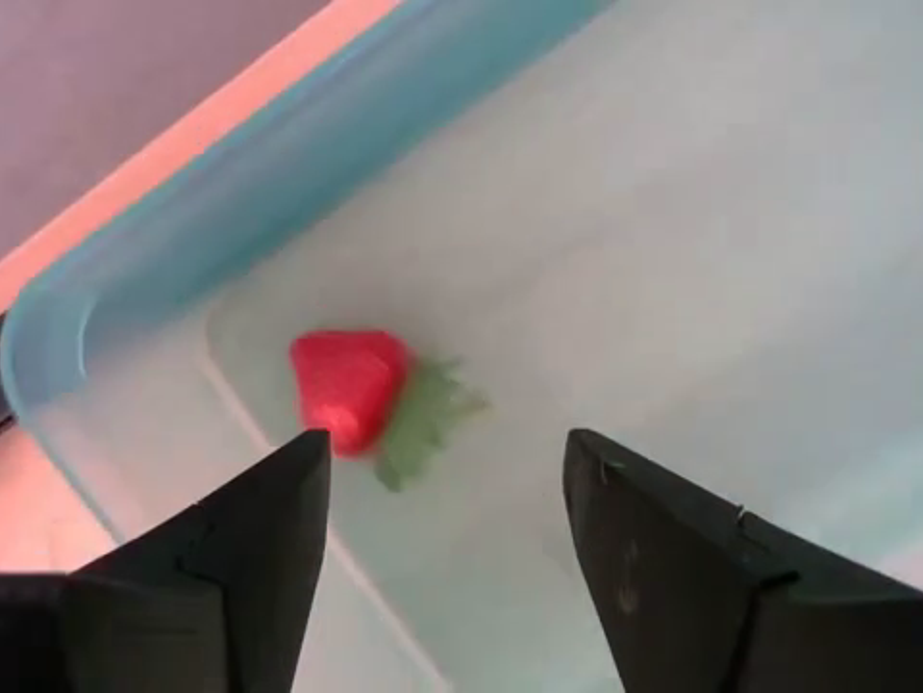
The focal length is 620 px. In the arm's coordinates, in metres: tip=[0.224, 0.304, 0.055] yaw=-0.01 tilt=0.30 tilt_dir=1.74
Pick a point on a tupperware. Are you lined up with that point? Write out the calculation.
Tupperware: at (697, 231)
Spot straight below the gripper: (444, 411)
Offset right in the image ~ 0.066 m
Offset up in the image ~ 0.048 m
Image right, in the arm's axes = (cos(yaw), sin(yaw)) = (cos(-0.01), sin(-0.01)) = (1.000, -0.010)
Image up, in the arm's axes = (-sin(yaw), cos(yaw)) = (0.010, 1.000)
Move = offset right * image right + offset up * image up = 0.066 * (1.000, -0.010) + 0.048 * (0.010, 1.000) = (0.066, 0.047) m
New position = tip + move = (0.224, 0.304) + (0.066, 0.047) = (0.290, 0.351) m
Length of the move = sqrt(0.066**2 + 0.047**2) = 0.081 m
Lined up (within 0.02 m)? 0.081 >= 0.02, so no
